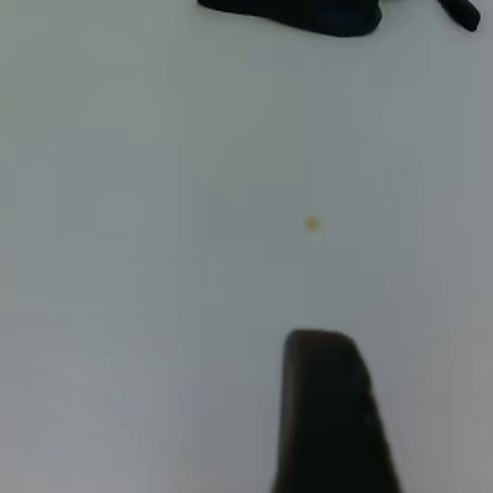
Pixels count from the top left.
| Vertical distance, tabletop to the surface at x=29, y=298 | 0.0 centimeters. |
